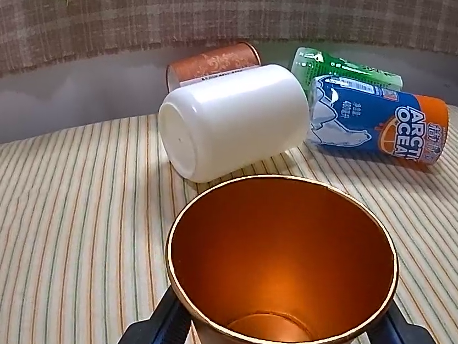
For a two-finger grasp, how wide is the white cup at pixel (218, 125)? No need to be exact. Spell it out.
Sixty-six millimetres
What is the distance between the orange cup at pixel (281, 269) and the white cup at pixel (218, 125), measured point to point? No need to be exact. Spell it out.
One hundred six millimetres
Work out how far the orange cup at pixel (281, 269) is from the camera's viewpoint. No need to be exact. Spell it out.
One hundred fifty millimetres
